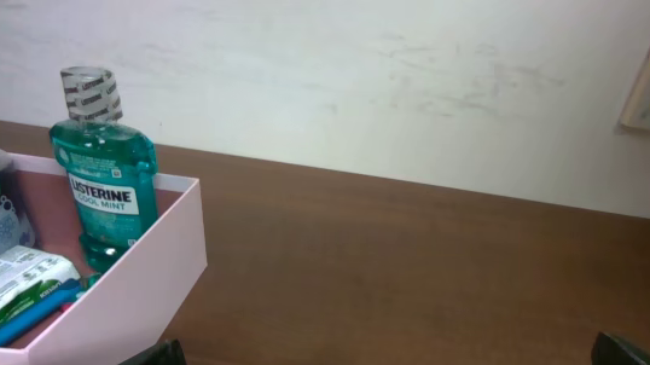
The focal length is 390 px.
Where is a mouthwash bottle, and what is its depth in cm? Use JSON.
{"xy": [103, 150], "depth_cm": 28.3}
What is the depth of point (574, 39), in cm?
51.4
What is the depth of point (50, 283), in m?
0.294
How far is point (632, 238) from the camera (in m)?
0.563
